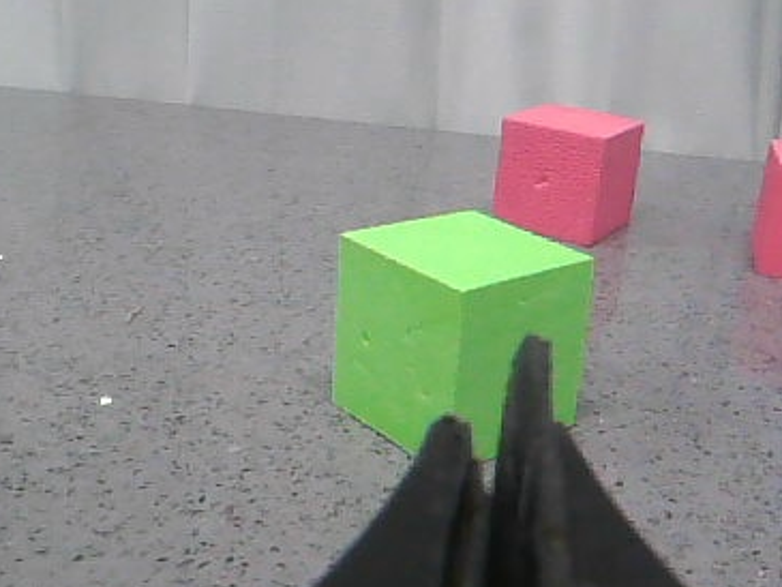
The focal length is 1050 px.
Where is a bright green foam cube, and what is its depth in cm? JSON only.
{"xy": [444, 294], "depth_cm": 31.0}
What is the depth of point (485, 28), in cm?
77.6
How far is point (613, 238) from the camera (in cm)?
57.8
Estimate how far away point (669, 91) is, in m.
0.785
